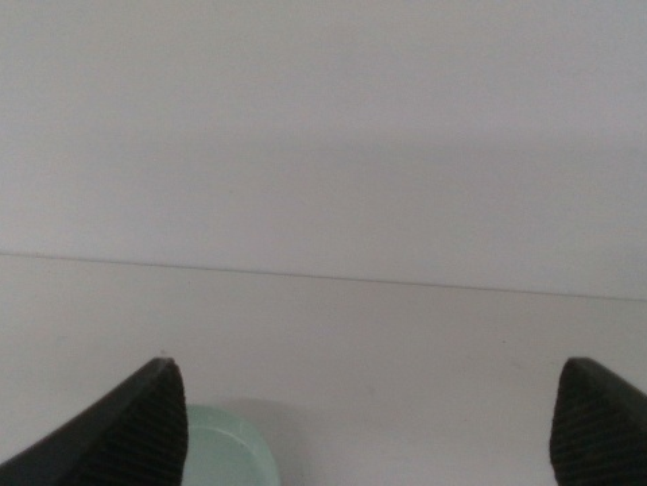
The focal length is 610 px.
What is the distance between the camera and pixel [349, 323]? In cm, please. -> It's roughly 60.3 centimeters from the lens.
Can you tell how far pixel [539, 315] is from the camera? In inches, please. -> Depth: 22.7 inches.
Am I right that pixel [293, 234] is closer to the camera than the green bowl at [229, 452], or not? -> no
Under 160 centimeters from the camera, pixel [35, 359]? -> yes
